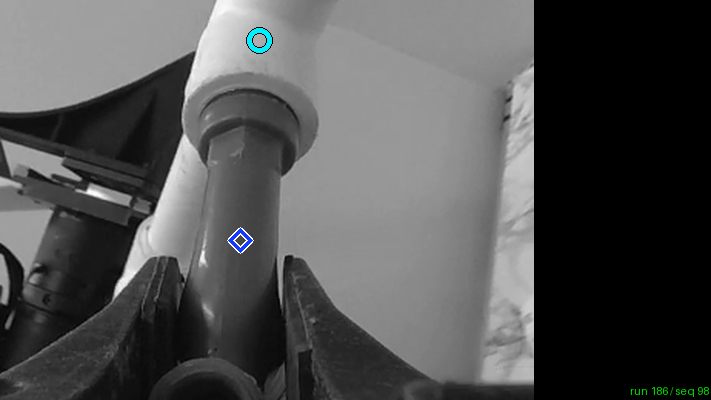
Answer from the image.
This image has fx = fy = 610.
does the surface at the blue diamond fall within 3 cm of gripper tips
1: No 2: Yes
2

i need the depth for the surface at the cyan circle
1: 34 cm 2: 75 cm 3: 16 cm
3

